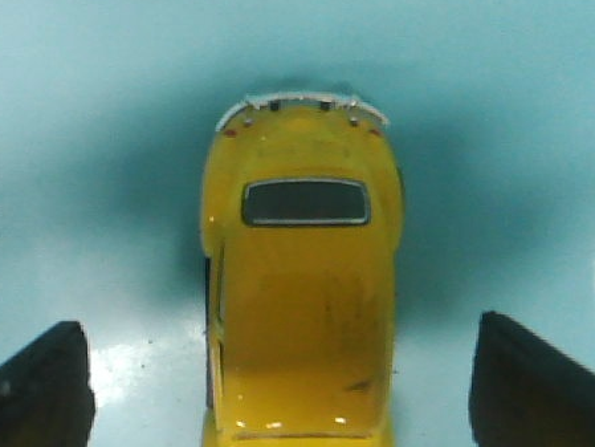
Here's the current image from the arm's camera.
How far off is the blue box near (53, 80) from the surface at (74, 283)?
About 4.9 centimeters.

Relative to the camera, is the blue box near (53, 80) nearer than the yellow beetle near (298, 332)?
No.

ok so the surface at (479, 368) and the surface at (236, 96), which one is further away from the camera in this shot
The surface at (236, 96).

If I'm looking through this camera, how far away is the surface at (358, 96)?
About 15.6 centimeters.

